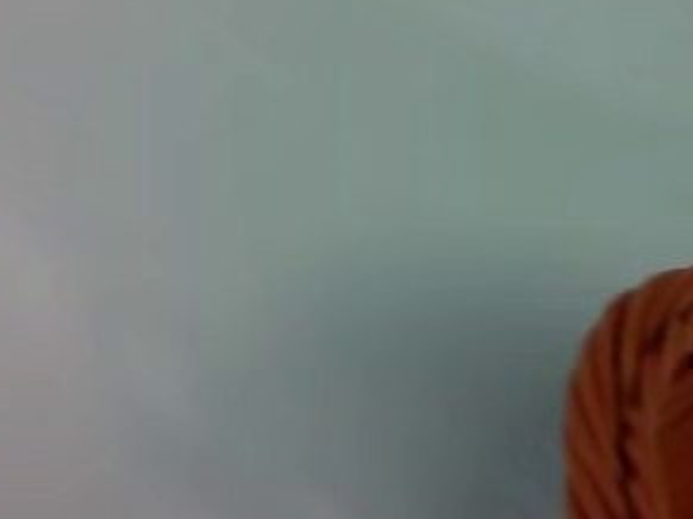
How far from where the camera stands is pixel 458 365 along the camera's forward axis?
35.7 cm

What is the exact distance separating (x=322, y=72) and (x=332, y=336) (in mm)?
86

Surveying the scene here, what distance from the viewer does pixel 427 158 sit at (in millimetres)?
393

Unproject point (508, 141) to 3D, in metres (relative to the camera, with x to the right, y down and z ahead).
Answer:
(0.045, -0.033, 0.399)

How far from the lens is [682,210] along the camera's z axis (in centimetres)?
39.0

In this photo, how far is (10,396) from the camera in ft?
1.127

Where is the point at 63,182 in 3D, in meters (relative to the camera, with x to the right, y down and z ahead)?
(-0.072, -0.020, 0.379)

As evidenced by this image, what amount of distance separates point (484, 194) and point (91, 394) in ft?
0.377

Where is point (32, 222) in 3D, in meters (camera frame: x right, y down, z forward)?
(-0.077, -0.009, 0.371)

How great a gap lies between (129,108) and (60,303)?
0.206 feet

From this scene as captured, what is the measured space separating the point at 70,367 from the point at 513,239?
11.6 cm

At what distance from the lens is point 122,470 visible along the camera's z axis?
336mm

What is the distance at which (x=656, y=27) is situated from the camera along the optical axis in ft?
1.409

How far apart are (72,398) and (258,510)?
0.051 m

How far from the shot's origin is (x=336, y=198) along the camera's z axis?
38.3 centimetres

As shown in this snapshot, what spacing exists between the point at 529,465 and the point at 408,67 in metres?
0.126

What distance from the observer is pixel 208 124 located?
1.289 feet

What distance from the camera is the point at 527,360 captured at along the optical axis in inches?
14.16
